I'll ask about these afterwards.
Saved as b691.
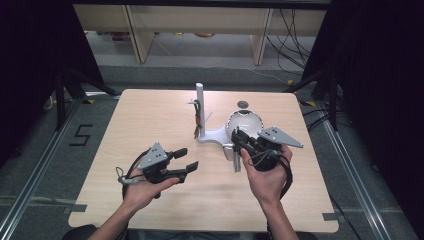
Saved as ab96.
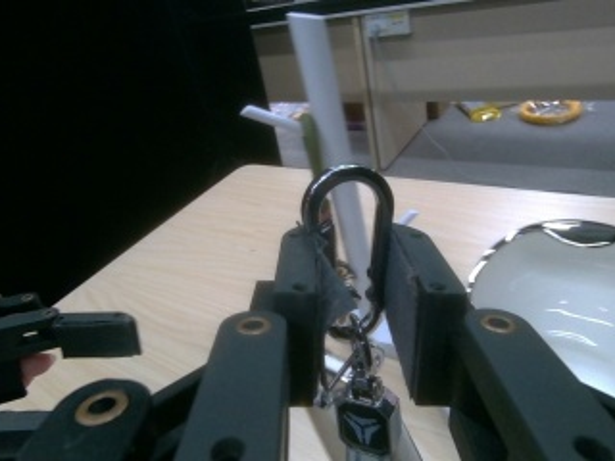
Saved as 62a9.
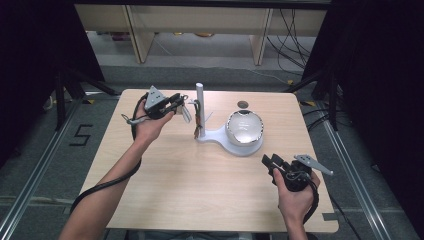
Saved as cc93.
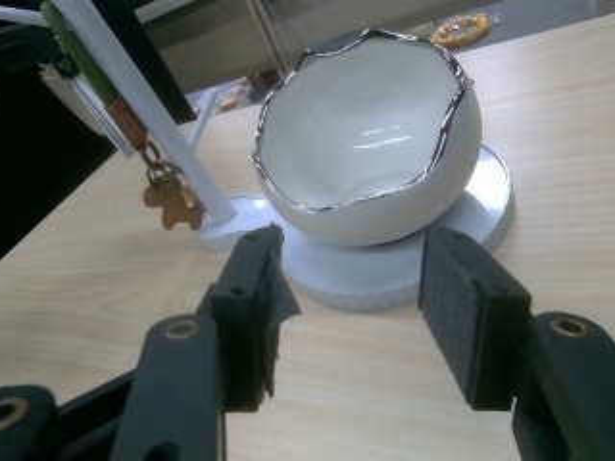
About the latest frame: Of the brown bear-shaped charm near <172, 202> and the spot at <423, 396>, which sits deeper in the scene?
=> The brown bear-shaped charm near <172, 202>
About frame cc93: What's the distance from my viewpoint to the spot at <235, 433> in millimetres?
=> 220 mm
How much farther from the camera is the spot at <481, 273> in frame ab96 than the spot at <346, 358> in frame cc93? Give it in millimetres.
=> 39 mm
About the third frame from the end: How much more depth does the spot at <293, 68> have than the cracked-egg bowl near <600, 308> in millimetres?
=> 1552 mm
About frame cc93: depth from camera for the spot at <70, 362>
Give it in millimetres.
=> 322 mm
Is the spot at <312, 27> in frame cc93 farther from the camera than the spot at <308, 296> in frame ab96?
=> Yes
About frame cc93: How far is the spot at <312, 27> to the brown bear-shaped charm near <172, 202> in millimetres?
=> 1457 mm
